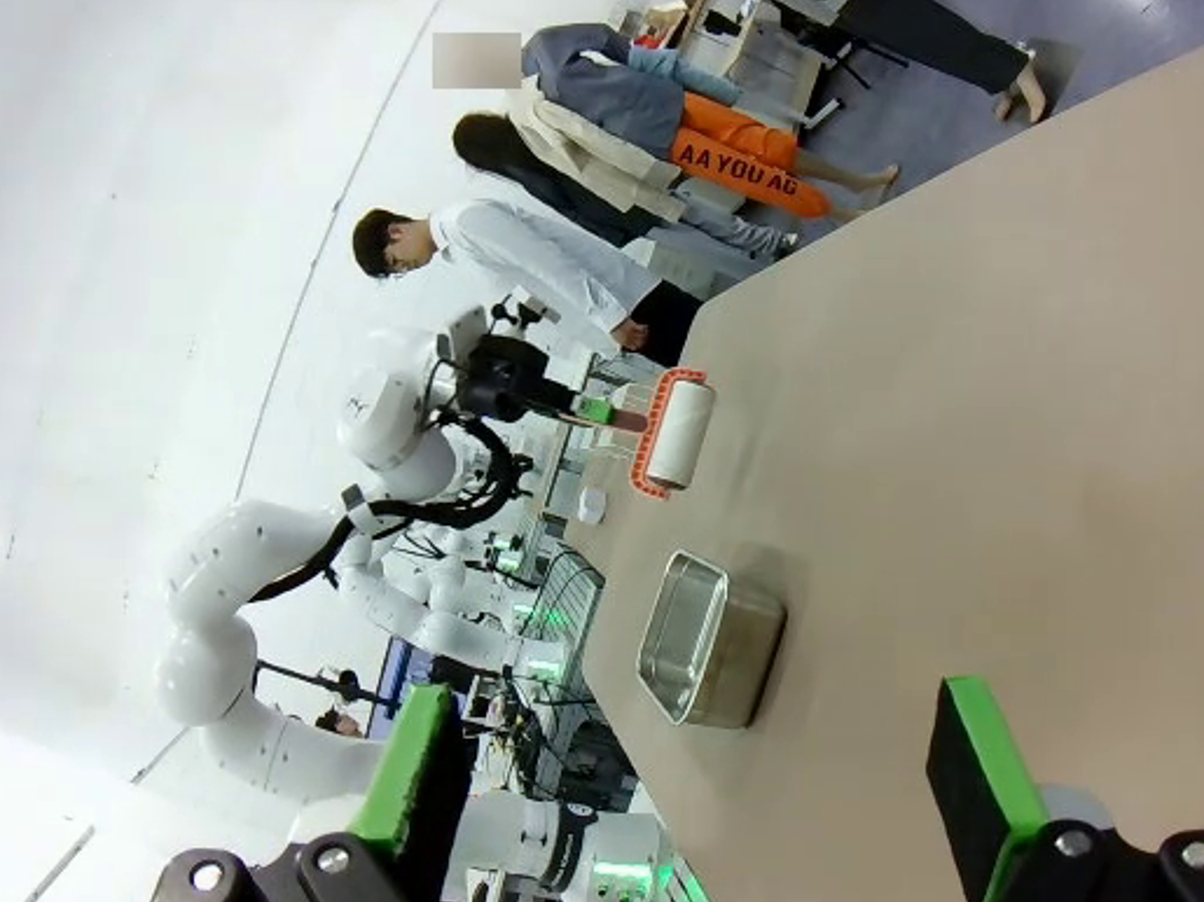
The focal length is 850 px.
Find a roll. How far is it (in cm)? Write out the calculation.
Position in the image: (688, 417)
Edges: (666, 484), (697, 383)
Size in the image = √((697 − 666)² + (484 − 383)²) = 106 px
Real size ≈ 10.3 cm
Depth = focal length × real size / size in the image = 850 × 10.3 / 106 = 82.6 cm
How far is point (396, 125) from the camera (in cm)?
386.0
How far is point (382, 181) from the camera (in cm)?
387.5
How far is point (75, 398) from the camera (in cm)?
345.4
